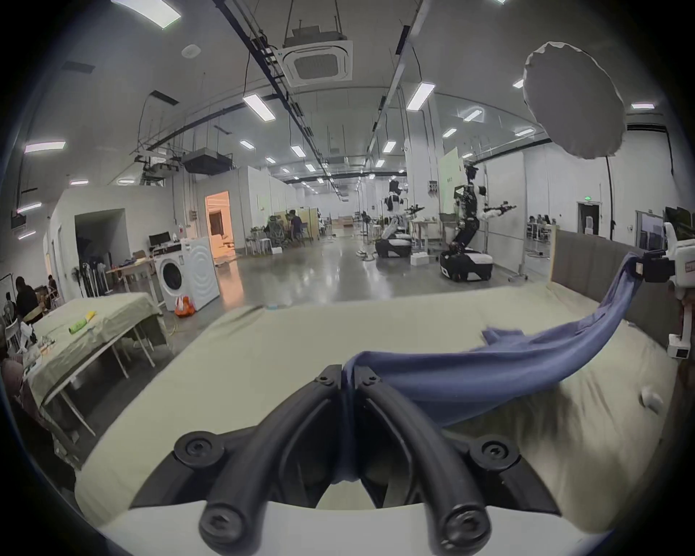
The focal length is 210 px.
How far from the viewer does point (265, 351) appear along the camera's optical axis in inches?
23.74

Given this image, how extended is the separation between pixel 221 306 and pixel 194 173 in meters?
6.12

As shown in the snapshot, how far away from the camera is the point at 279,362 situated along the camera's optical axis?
1.817 ft

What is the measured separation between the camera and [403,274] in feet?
9.73

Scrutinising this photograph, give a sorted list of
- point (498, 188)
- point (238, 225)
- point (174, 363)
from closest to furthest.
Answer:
1. point (174, 363)
2. point (498, 188)
3. point (238, 225)

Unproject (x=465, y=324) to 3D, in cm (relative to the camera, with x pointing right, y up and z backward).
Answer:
(43.1, -16.6, -66.4)

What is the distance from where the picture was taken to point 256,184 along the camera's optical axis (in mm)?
6557

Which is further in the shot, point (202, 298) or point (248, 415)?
point (202, 298)

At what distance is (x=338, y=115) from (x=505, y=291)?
852.1cm

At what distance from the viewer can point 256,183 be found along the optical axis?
256.56 inches

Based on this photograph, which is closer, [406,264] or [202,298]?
[202,298]

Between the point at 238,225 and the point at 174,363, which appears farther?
the point at 238,225

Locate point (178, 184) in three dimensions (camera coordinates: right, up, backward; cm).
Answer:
(-601.5, 337.6, -516.0)

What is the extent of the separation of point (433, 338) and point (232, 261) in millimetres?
6044

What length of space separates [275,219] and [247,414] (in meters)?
6.52

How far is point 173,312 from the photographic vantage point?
6.540ft

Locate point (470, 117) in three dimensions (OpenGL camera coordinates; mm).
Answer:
(4861, 6414, -5514)

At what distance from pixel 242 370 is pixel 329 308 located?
473 mm

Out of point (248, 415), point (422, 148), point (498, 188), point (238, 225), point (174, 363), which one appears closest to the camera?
point (248, 415)

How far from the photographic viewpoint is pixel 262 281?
3220mm

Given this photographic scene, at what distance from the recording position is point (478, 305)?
789mm

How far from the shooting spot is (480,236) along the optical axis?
3268 mm

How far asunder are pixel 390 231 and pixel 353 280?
1.64m
